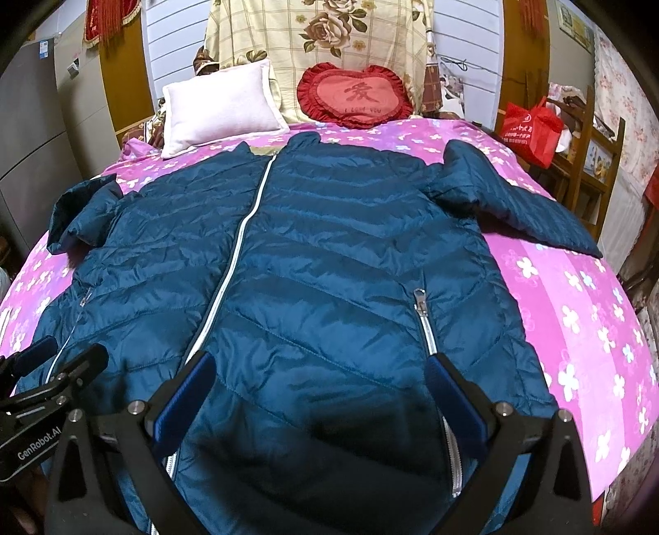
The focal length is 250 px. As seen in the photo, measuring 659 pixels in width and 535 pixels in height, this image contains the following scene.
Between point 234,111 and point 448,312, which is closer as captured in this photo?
point 448,312

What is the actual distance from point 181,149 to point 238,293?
0.695 m

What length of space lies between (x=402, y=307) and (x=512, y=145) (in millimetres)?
1198

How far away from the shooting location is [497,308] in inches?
6.84

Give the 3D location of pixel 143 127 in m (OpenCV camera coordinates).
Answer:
(-0.728, -0.641, 0.717)

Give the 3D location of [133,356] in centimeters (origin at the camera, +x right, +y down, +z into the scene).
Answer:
(-13.9, 5.7, 14.7)

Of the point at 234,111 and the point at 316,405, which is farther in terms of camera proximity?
the point at 234,111

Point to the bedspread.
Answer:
(577,296)

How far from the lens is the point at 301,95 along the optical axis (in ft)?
2.619

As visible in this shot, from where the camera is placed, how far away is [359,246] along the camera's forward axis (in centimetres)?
23.4

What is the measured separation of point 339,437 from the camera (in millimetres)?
129

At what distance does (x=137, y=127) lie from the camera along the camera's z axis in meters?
0.708

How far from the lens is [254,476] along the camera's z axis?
0.110 m

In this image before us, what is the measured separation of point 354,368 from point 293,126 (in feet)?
2.836

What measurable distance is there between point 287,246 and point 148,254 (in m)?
0.156

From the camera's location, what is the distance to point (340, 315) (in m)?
0.181

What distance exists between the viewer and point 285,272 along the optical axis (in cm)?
21.3

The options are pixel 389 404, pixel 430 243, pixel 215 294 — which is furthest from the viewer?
pixel 430 243
